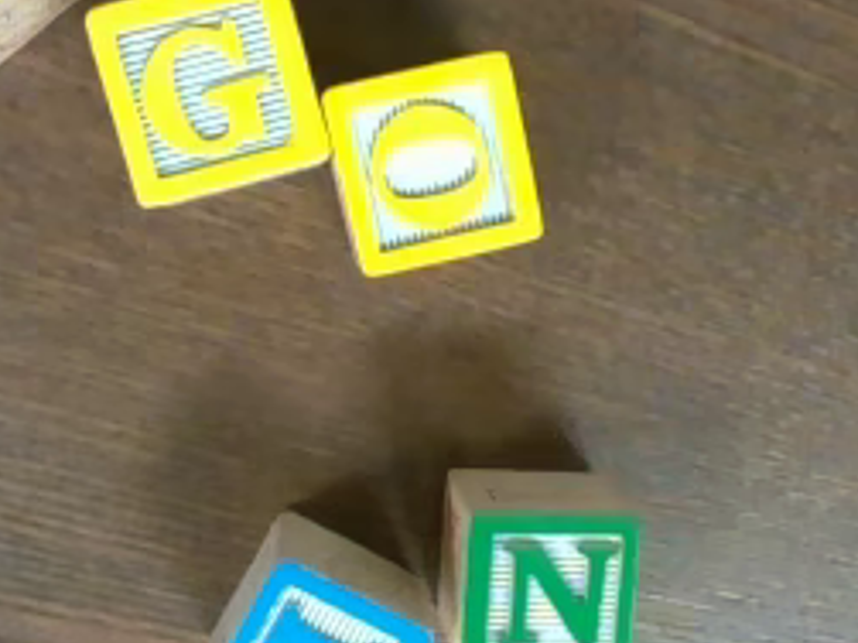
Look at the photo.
What gripper opening do I need for the yellow cube seen at (x=432, y=169)?
Options: 27.9 centimeters | 3.0 centimeters | 6.3 centimeters | 13.2 centimeters

3.0 centimeters

Estimate the camera's range to the green cube seen at (x=538, y=528).
Options: 35.8 centimeters | 18.7 centimeters | 9.8 centimeters | 5.1 centimeters

18.7 centimeters

